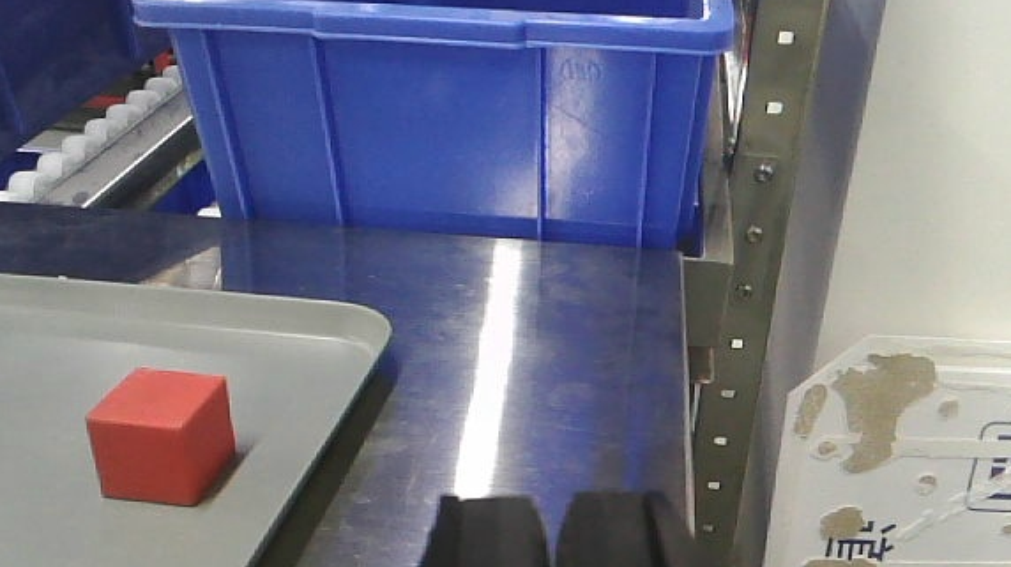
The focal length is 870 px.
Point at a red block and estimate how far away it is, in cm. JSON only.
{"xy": [156, 435], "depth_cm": 28.9}
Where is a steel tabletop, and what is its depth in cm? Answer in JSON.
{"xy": [518, 329], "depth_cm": 42.8}
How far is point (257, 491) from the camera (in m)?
0.32
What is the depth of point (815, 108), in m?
0.74
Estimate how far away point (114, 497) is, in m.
0.31
